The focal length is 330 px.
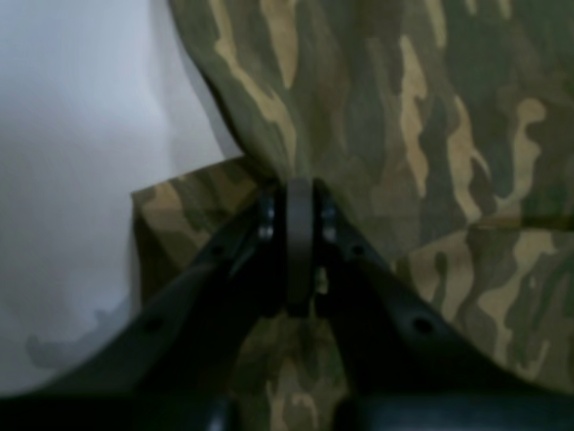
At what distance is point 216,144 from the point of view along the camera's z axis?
128 millimetres

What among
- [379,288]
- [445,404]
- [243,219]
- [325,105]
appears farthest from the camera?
[325,105]

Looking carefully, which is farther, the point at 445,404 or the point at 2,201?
the point at 2,201

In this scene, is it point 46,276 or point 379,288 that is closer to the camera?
point 379,288

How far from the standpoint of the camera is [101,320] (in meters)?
0.148

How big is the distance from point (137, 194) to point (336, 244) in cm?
9.2

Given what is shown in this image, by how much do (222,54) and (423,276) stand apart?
0.401ft

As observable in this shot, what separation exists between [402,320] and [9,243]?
0.170 metres

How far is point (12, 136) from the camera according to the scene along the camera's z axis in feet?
0.452

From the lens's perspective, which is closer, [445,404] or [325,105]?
[445,404]

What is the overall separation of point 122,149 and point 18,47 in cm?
5.7

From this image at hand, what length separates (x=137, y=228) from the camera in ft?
0.457

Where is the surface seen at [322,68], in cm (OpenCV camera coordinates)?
(1.5, -6.2, 13.7)

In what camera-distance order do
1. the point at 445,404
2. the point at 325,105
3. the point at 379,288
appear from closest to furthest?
the point at 445,404 → the point at 379,288 → the point at 325,105

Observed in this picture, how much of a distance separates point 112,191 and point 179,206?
0.030 metres

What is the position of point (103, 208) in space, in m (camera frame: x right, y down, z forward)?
(-0.078, -0.003, 0.139)

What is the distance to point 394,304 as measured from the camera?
0.067 meters

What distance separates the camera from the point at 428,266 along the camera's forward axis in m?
0.141

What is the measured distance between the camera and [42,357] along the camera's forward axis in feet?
0.510

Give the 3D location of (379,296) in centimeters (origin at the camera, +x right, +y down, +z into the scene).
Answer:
(2.0, 1.7, 6.9)

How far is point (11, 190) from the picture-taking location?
0.142m

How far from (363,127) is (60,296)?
156mm

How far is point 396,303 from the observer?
2.64 inches
